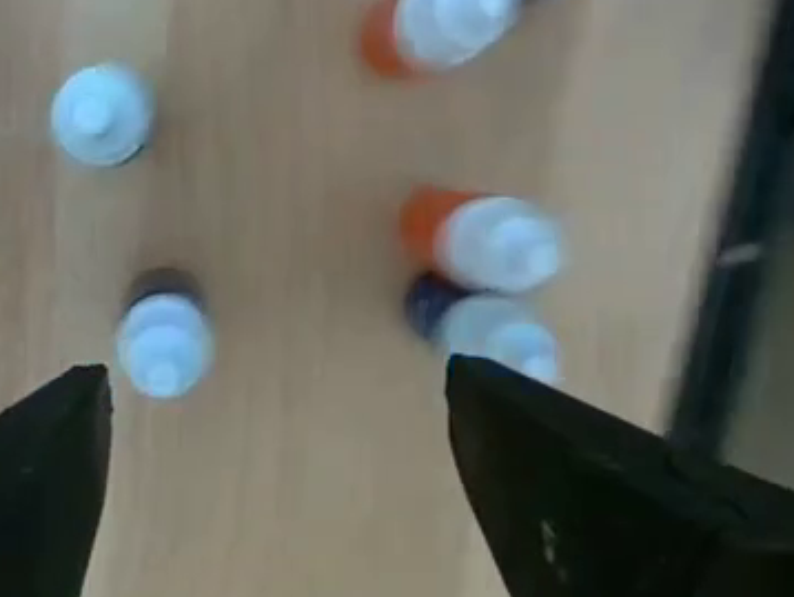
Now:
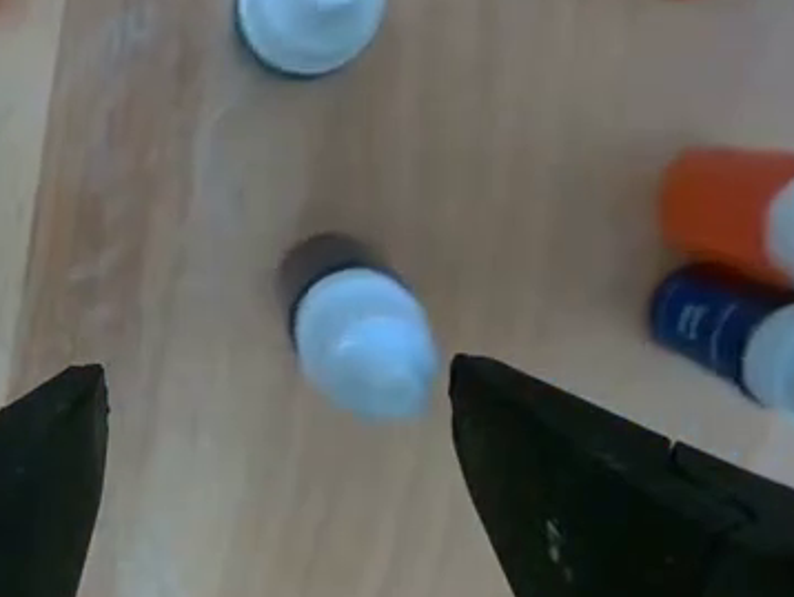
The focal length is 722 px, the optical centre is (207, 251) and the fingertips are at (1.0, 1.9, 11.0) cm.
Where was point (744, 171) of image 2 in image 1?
[436, 205]
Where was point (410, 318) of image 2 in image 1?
[201, 328]
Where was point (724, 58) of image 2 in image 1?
[429, 121]
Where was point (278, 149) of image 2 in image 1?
[114, 209]
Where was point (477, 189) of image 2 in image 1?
[265, 224]
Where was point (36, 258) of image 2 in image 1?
out of view
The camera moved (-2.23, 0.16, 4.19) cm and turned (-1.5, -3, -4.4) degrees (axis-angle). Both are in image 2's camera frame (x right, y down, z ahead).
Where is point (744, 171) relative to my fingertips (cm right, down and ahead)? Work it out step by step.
Same point in image 1: (436, 205)
Lens distortion: small
Without the rotation = (436, 205) rotated by (1.5, 3, 4.4) degrees = (482, 205)
Disparity in x = 482 − 744 = -262 px
Pixels from centre = 482 − 207 = 275 px
Depth = (focal length × move right − pixels from centre × move ahead) ÷ disparity = (722 × (-2.23) − 275 × 4.19) ÷ (-262) = (-1610.06 − 1152.25) ÷ (-262) = -2762.31 ÷ (-262) = 10.5 cm
Right of the camera = (x − centre x) × depth ÷ focal length = (744 − 207) × 10.5 ÷ 722 = 7.8 cm
Down from the camera = (y − centre y) × depth ÷ focal length = (171 − 251) × 10.5 ÷ 722 = -1.2 cm
Offset = (right, down, depth) − fingertips = (7.8, -1.2, 10.5) − (1.0, 1.9, 11.0) = (6.8, -3.1, -0.5) cm
Would the fingertips close on that exact spot? no
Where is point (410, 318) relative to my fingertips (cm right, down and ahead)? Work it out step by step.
Same point in image 1: (201, 328)
Lens distortion: small
Without the rotation = (201, 328) rotated by (1.5, 3, 4.4) degrees = (234, 310)
Disparity in x = 234 − 410 = -176 px
Pixels from centre = 234 − 207 = 27 px
Depth = (focal length × move right − pixels from centre × move ahead) ÷ disparity = (722 × (-2.23) − 27 × 4.19) ÷ (-176) = (-1610.06 − 113.13) ÷ (-176) = -1723.19 ÷ (-176) = 9.8 cm
Right of the camera = (x − centre x) × depth ÷ focal length = (410 − 207) × 9.8 ÷ 722 = 2.8 cm
Down from the camera = (y − centre y) × depth ÷ focal length = (318 − 251) × 9.8 ÷ 722 = 0.9 cm
Offset = (right, down, depth) − fingertips = (2.8, 0.9, 9.8) − (1.0, 1.9, 11.0) = (1.8, -1.0, -1.2) cm
Would the fingertips close on that exact spot? maybe
